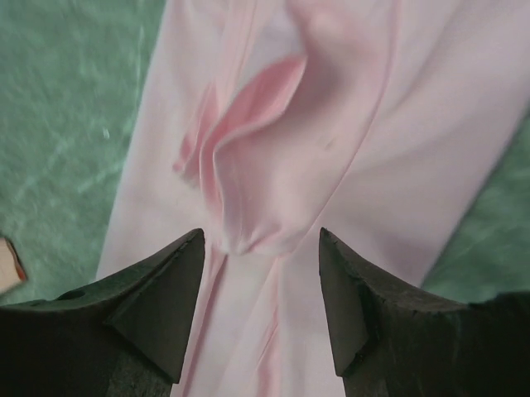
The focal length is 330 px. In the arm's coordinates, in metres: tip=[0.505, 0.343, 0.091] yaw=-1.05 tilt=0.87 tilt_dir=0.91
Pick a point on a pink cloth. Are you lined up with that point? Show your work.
Pink cloth: at (359, 119)
Going straight down, the gripper lands at: (308, 216)
Offset right in the picture: about 0.032 m
Offset up in the picture: about 0.061 m
Picture right, in the arm's axes = (cos(yaw), sin(yaw)) = (cos(-1.05), sin(-1.05)) = (0.498, -0.867)
Picture up, in the arm's axes = (-sin(yaw), cos(yaw)) = (0.867, 0.498)
Move = offset right * picture right + offset up * picture up = 0.032 * (0.498, -0.867) + 0.061 * (0.867, 0.498) = (0.069, 0.003) m
Goal = tip + move = (0.505, 0.343) + (0.069, 0.003) = (0.574, 0.346) m
Distance to move = sqrt(0.069^2 + 0.003^2) = 0.069 m
Lined up (within 0.02 m)? 0.069 >= 0.02, so no
